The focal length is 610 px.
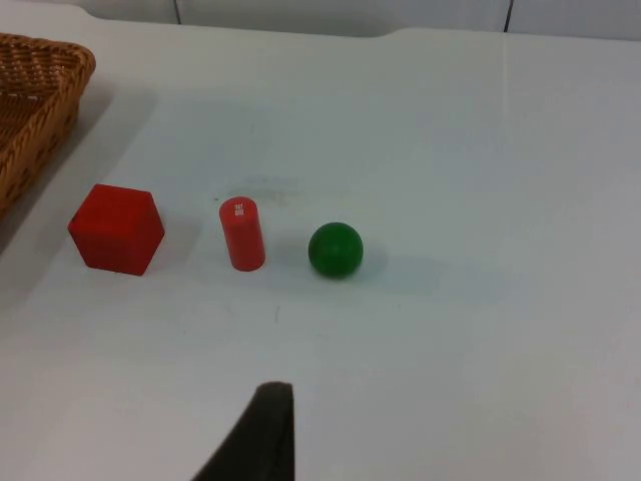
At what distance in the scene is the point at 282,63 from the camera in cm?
67.6

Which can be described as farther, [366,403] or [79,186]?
[79,186]

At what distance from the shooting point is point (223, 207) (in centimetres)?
45.5

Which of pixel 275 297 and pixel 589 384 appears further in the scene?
pixel 275 297

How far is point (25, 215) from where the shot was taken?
53.2cm

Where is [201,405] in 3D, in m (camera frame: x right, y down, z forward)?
(-0.080, 0.100, 0.415)

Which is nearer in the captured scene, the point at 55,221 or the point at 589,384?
the point at 589,384

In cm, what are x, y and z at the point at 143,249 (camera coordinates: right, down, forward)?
(-13.9, -0.7, 48.4)

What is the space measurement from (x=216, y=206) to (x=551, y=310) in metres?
0.287

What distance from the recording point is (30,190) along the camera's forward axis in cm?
55.1

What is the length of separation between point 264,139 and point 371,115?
0.364 ft

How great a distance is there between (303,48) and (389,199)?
0.837 feet

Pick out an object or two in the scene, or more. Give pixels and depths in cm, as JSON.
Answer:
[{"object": "cube", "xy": [117, 229], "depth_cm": 45.9}, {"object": "cylinder", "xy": [242, 233], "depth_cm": 46.0}, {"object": "green ball", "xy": [335, 251], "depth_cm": 46.1}]

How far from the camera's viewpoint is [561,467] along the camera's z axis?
38.4cm

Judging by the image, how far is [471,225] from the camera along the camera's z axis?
1.697 ft

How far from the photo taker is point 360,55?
2.245ft

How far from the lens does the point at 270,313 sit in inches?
18.25
